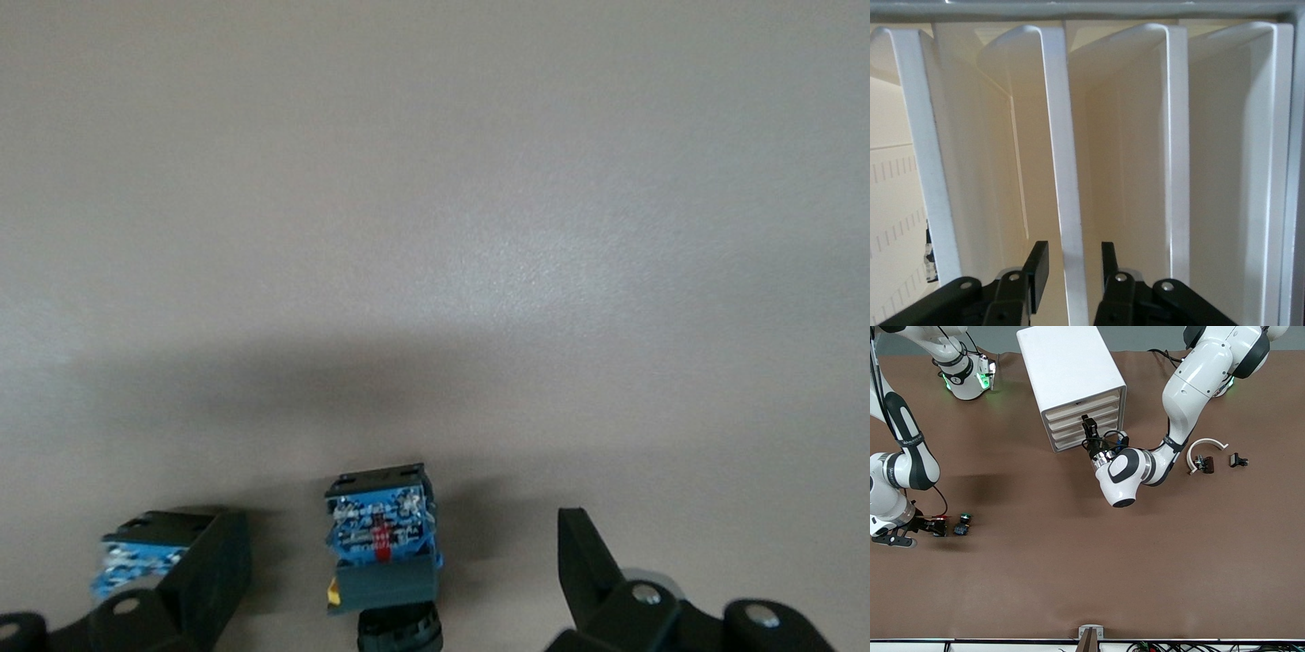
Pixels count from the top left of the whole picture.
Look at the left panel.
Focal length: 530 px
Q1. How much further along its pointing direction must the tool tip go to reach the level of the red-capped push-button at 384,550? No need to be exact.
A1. Looks like 1cm.

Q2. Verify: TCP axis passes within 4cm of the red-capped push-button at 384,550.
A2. yes

